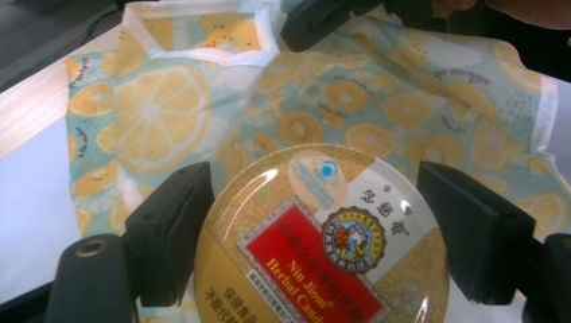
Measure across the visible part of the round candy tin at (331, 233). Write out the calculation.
Physical span ≈ 5.9 cm
Endpoints: (201, 233), (439, 233)
Span in pixels = 439 - 201 = 238 px
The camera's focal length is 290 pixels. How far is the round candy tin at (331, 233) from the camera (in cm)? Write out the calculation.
Distance from the camera = focal length * physical span / span in pixels = 290 * 5.9 / 238 = 7.2 cm
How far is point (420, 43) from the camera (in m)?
0.184
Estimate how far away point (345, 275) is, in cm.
6.8
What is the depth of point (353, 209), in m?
0.072
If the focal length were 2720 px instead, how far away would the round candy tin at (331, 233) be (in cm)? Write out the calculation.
Distance from the camera = focal length * physical span / span in pixels = 2720 * 5.9 / 238 = 67.4 cm
